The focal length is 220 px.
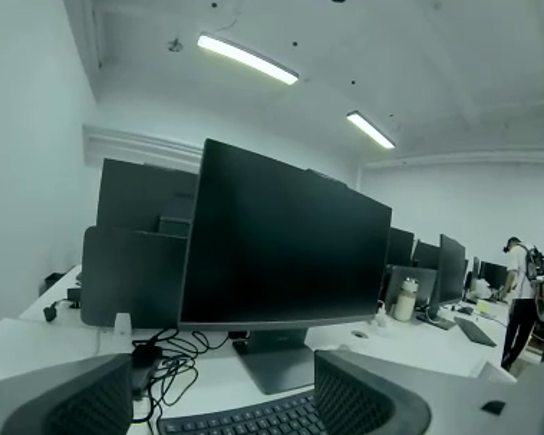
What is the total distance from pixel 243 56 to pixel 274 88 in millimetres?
1308

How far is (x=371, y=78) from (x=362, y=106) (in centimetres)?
66.8

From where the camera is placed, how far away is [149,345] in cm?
35.7

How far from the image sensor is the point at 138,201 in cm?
55.0

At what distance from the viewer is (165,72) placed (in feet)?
9.289

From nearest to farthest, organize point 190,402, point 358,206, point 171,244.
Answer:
point 190,402
point 171,244
point 358,206

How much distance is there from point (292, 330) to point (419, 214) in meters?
4.360

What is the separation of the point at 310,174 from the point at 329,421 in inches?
16.54

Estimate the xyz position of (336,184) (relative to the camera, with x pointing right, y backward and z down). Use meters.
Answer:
(0.143, -0.485, -0.074)

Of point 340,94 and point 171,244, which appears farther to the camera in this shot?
point 340,94

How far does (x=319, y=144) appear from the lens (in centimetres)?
442.8

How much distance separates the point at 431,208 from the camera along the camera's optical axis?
145.57 inches

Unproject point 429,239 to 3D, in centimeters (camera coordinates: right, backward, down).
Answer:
(290.0, -362.9, 31.4)

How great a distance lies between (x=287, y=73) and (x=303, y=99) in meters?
1.291

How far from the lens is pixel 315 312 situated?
445mm

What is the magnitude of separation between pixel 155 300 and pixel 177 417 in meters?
0.291

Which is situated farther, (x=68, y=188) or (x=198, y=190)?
(x=68, y=188)

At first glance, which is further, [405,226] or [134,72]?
[405,226]

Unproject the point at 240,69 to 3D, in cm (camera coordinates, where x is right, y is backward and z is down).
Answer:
(-39.8, -294.0, -220.5)

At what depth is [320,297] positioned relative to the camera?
1.492ft

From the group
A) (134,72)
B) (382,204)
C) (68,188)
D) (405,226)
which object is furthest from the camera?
(405,226)

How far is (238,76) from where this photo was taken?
307.2cm

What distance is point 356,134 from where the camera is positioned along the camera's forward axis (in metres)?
4.364
